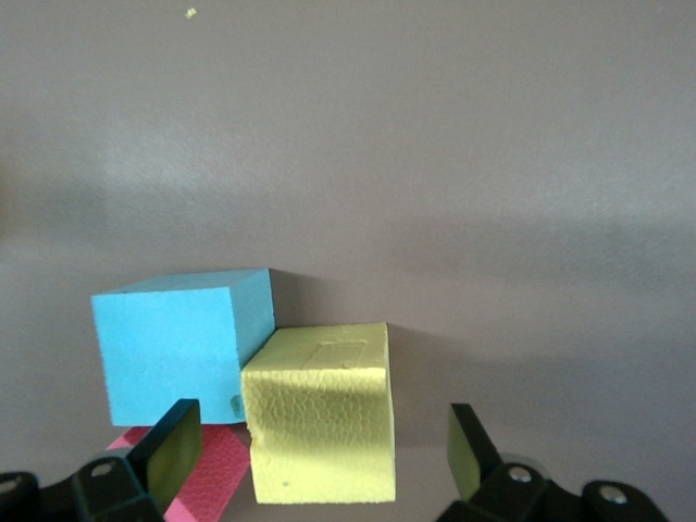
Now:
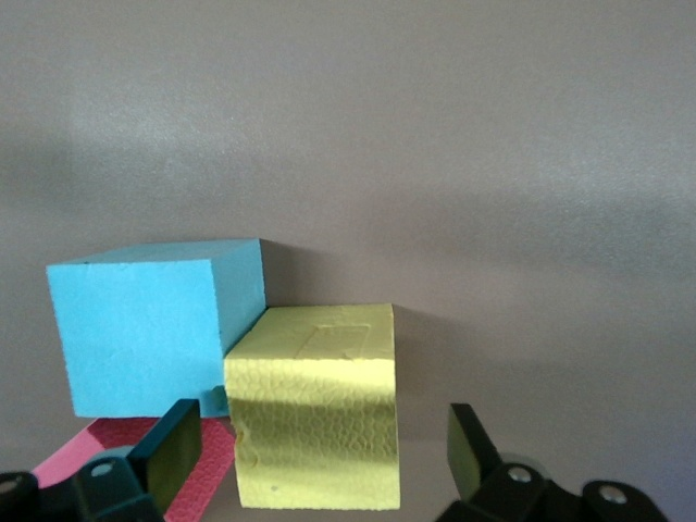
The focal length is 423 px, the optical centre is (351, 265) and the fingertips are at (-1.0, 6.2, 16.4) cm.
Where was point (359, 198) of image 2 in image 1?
[355, 230]
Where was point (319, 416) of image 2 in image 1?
[322, 419]
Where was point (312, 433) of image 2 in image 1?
[317, 434]
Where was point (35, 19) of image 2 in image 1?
[77, 88]
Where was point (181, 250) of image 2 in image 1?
[202, 280]
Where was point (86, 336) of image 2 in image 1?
[124, 355]
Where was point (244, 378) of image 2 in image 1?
[258, 388]
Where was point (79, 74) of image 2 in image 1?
[114, 132]
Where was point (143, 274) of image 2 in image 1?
[172, 301]
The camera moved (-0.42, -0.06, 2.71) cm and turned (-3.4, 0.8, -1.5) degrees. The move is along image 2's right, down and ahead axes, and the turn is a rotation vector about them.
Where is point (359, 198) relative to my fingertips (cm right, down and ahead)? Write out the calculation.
Match in image 1: (355, 230)
Lens distortion: small, but the parallax is too slight for a reliable depth
Depth ≈ 19.1 cm
Right of the camera = (x - centre x) * depth / focal length = (359 - 351) * 19.1 / 423 = 0.4 cm
Down from the camera = (y - centre y) * depth / focal length = (198 - 265) * 19.1 / 423 = -3.0 cm
From the fingertips = (right, down, depth) - fingertips = (0.4, -3.0, 19.1) - (-1.0, 6.2, 16.4) = (1.4, -9.2, 2.7) cm
Would the fingertips close on that exact spot? no
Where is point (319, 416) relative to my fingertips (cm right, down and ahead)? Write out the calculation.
Match in image 1: (322, 419)
Lens distortion: small
With the camera's turn undone = (322, 419) rotated by (3.4, -0.8, 1.5) degrees = (313, 390)
Shift in y = 390 - 416 = -26 px
Pixels from centre = 390 - 265 = 125 px
Depth = (focal length * move down - pixels from centre * move ahead) / shift = (423 * (-0.06) - 125 * 2.71) / (-26) = (-25.38 - 338.75) / (-26) = -364.13 / (-26) = 14.0 cm
Right of the camera = (x - centre x) * depth / focal length = (319 - 351) * 14.0 / 423 = -1.1 cm
Down from the camera = (y - centre y) * depth / focal length = (416 - 265) * 14.0 / 423 = 5.0 cm
From the fingertips = (right, down, depth) - fingertips = (-1.1, 5.0, 14.0) - (-1.0, 6.2, 16.4) = (-0.1, -1.2, -2.4) cm
Would the fingertips close on that exact spot? maybe
